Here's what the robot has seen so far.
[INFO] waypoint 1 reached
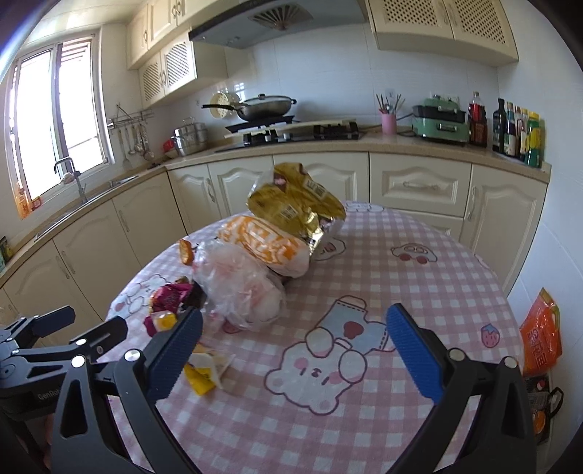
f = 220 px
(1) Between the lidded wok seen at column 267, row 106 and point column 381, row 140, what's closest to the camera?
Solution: Point column 381, row 140
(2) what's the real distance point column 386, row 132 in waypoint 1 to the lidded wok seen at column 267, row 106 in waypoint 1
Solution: About 0.632 metres
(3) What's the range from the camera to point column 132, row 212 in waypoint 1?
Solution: About 1.047 metres
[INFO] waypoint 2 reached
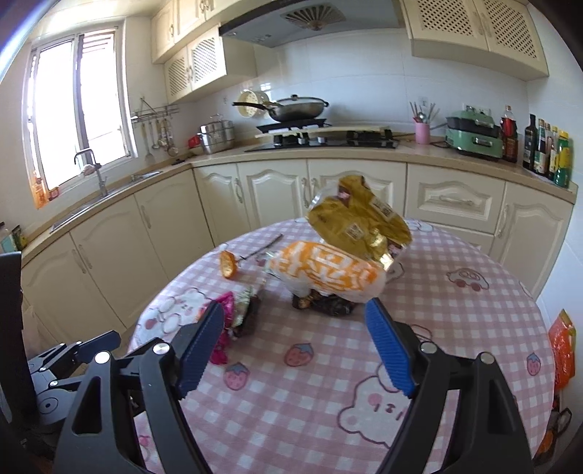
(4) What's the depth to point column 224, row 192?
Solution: About 1.219 metres
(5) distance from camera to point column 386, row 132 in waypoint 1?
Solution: About 0.983 metres
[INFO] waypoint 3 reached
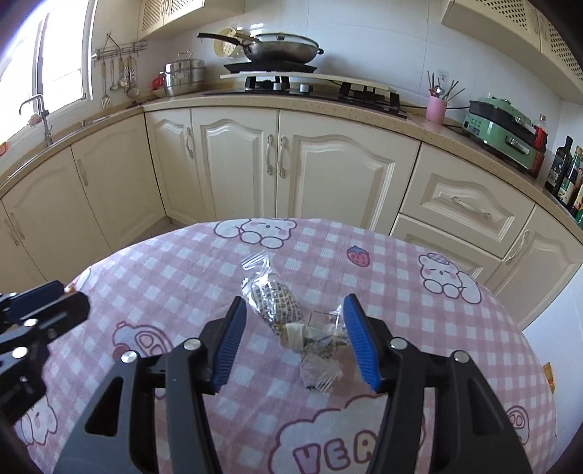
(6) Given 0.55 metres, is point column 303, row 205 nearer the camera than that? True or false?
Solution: False
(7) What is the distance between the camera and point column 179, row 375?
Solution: About 0.056 metres
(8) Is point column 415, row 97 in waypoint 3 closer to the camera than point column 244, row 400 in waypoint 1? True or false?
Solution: False
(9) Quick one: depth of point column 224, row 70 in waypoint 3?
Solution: About 1.034 metres
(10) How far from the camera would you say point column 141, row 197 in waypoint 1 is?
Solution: About 1.083 metres
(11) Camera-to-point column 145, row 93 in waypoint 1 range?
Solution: About 1.252 metres
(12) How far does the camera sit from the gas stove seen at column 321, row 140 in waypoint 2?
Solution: About 0.901 metres
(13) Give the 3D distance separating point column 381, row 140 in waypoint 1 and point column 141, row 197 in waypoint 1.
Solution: About 1.286 metres
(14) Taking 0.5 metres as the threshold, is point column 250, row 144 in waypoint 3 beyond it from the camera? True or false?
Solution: True
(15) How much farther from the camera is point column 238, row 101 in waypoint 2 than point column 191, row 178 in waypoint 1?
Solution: 0.264 metres
